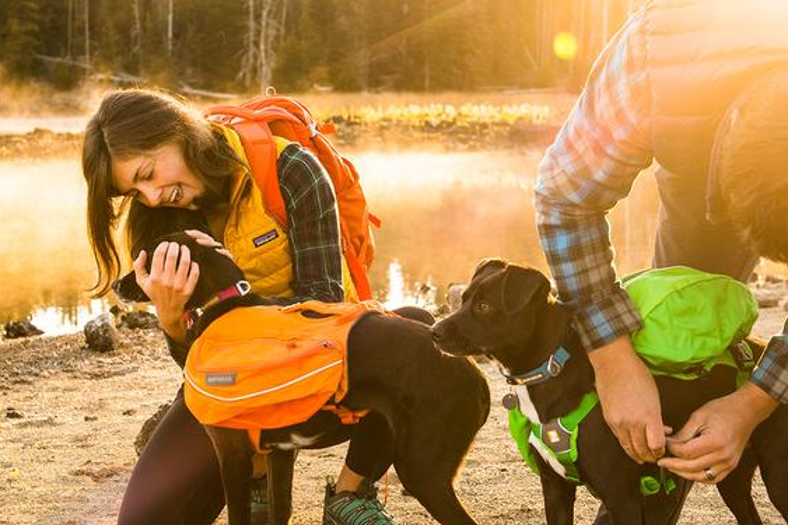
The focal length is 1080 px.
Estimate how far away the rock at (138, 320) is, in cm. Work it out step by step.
Opposite edges: (113, 314), (155, 316)
Physical size ~ 34.8 cm
Size in the image = sqrt((155 - 113)**2 + (316 - 314)**2) = 42 px
Depth = focal length * physical size / size in the image = 1080 * 34.8 / 42 = 894.9 cm
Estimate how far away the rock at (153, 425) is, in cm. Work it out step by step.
Opposite edges: (171, 400), (137, 456)
Physical size ~ 31.0 cm
Size in the image = sqrt((171 - 137)**2 + (456 - 400)**2) = 66 px
Depth = focal length * physical size / size in the image = 1080 * 31.0 / 66 = 507.3 cm
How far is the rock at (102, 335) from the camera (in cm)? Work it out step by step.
Opposite edges: (103, 313), (103, 353)
Physical size ~ 29.6 cm
Size in the image = 353 - 313 = 40 px
Depth = focal length * physical size / size in the image = 1080 * 29.6 / 40 = 799.2 cm
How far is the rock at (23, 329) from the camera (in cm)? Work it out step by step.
Opposite edges: (3, 336), (42, 330)
Physical size ~ 33.8 cm
Size in the image = sqrt((42 - 3)**2 + (336 - 330)**2) = 39 px
Depth = focal length * physical size / size in the image = 1080 * 33.8 / 39 = 936.0 cm
